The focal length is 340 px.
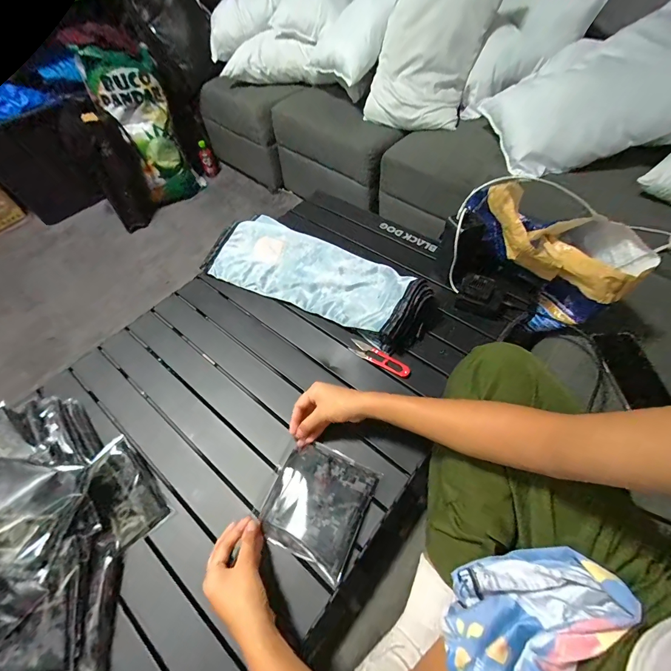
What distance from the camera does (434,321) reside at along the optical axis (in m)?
0.629

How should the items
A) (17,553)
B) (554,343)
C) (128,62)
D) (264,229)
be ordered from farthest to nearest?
(128,62) > (264,229) > (554,343) > (17,553)

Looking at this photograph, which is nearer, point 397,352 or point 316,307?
point 397,352

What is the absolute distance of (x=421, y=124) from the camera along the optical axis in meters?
1.138

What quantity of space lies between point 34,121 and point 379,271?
1.644 metres

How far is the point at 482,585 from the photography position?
38.9 centimetres

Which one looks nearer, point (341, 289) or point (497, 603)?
point (497, 603)

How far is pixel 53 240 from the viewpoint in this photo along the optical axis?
4.789ft

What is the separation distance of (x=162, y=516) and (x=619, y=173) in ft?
4.170

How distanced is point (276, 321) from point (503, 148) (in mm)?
812

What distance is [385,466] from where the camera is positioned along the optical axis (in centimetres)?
50.5

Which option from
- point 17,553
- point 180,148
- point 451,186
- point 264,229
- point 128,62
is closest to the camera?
point 17,553

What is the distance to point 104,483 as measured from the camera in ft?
1.573

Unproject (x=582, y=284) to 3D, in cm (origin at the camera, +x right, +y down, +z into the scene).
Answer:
(41.6, -8.5, 57.0)

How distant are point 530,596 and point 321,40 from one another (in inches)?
72.44

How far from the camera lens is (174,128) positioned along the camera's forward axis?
4.878ft

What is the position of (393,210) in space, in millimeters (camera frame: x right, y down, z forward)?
(211, -454, 1233)

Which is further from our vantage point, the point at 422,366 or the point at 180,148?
the point at 180,148

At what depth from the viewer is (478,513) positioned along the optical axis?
0.420 metres

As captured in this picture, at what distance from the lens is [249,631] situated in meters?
0.335

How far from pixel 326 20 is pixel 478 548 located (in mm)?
1743

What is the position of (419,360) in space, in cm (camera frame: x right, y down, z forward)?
(14.8, 4.4, 59.5)
